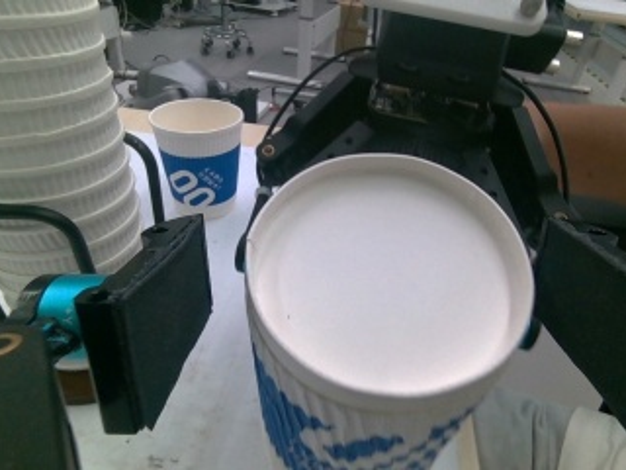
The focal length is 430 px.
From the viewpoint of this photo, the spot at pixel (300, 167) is 17.1 cm away.
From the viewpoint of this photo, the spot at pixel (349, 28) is 325.5 cm away.
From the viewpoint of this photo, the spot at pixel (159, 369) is 8.2 cm away.
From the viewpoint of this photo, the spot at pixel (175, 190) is 38.5 cm away.
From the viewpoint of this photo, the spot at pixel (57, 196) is 19.2 cm away.
